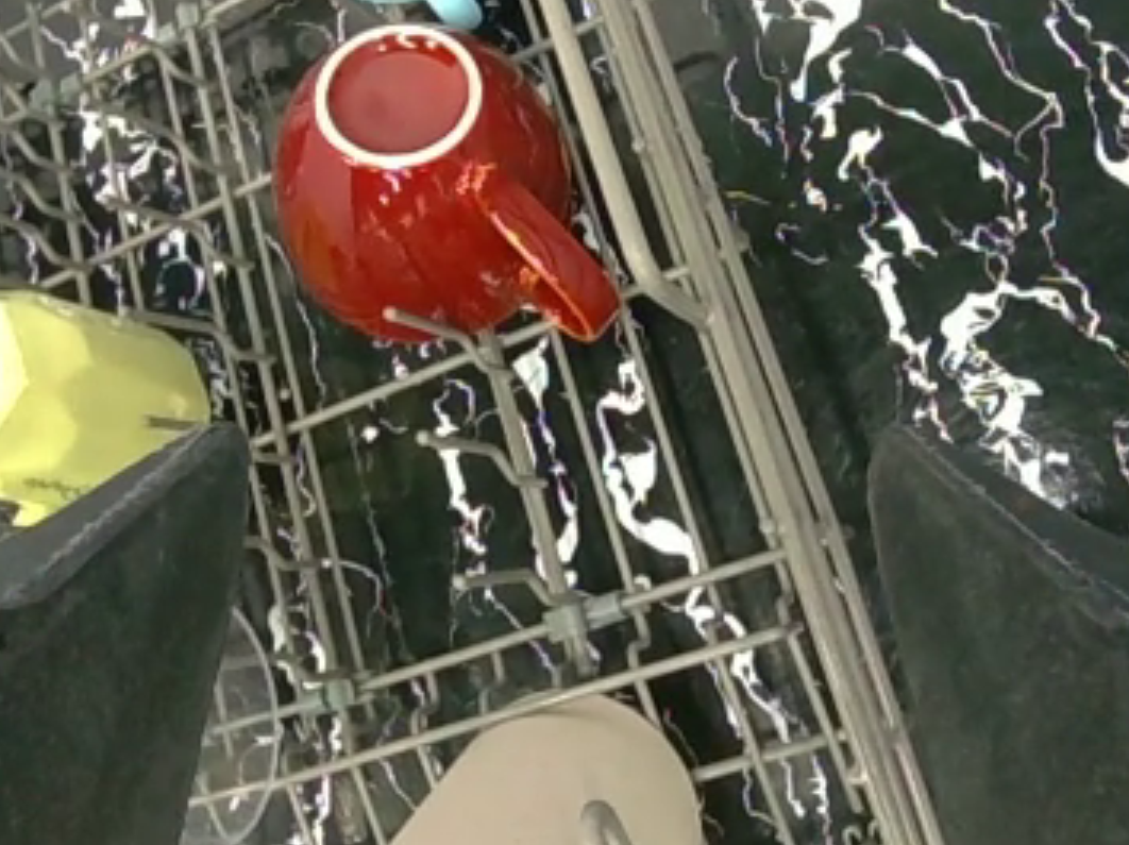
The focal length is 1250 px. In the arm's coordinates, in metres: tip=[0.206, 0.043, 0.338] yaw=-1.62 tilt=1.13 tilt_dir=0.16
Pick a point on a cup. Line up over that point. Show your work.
Cup: at (419, 148)
Spot straight below the gripper: (937, 527)
Gap right in the image ≈ -0.137 m
Gap up in the image ≈ 0.120 m
Image right, in the arm's axes = (cos(yaw), sin(yaw)) = (cos(-1.62), sin(-1.62)) = (-0.049, -0.999)
Image up, in the arm's axes = (-sin(yaw), cos(yaw)) = (0.999, -0.049)
Move = gap right * image right + gap up * image up = -0.137 * (-0.049, -0.999) + 0.120 * (0.999, -0.049) = (0.127, 0.131) m
Target = tip + move = (0.206, 0.043) + (0.127, 0.131) = (0.333, 0.174) m
Distance to move = sqrt(0.127^2 + 0.131^2) = 0.182 m
Lined up already (within 0.02 m)? 0.182 >= 0.02, so no
